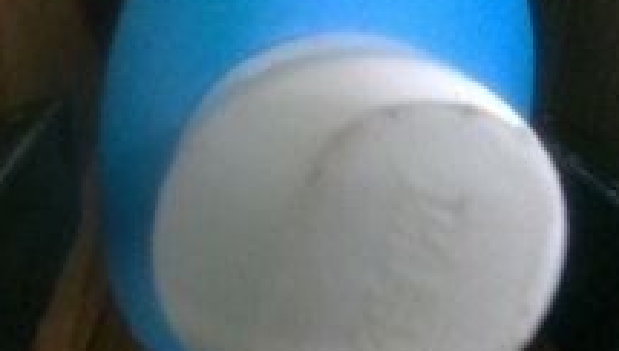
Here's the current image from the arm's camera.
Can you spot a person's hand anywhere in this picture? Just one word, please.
No

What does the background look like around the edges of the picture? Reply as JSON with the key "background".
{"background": "dark and brownish, blurry"}

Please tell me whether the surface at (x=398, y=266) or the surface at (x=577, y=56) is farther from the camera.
the surface at (x=577, y=56)

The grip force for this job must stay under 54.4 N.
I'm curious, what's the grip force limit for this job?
The grip force limit is 54.4 N.

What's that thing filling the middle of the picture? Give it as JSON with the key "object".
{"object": "blue bottle with a white cap"}

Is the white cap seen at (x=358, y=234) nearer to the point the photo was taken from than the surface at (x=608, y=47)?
yes

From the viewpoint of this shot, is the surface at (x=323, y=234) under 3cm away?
no

